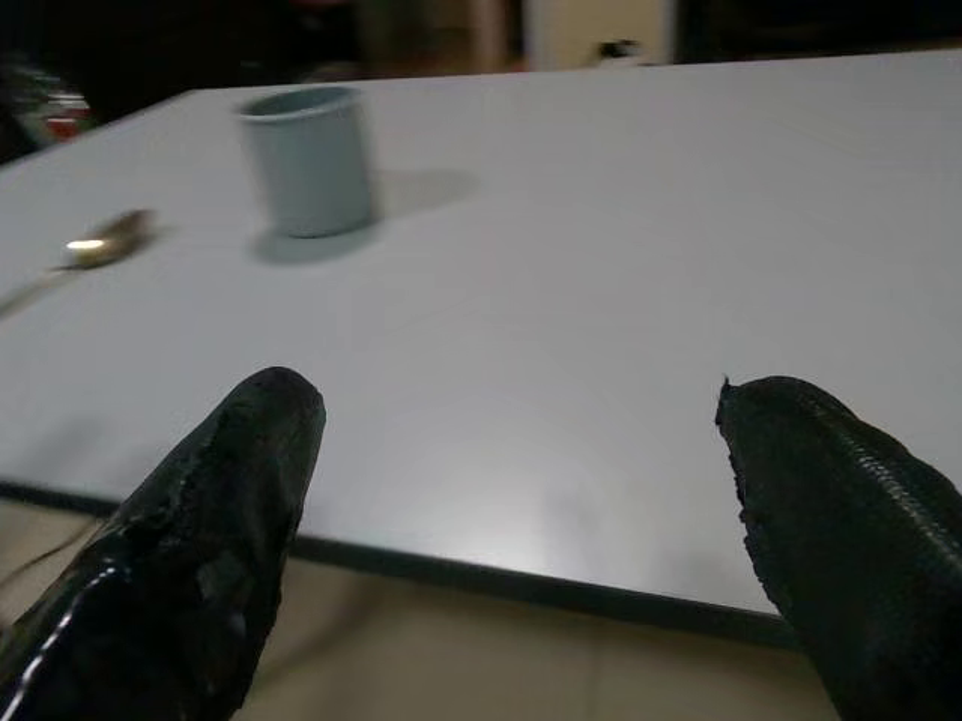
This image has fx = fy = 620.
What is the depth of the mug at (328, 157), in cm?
36.5
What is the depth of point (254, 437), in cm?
7.7
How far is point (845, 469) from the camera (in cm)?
7.1
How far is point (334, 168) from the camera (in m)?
0.36
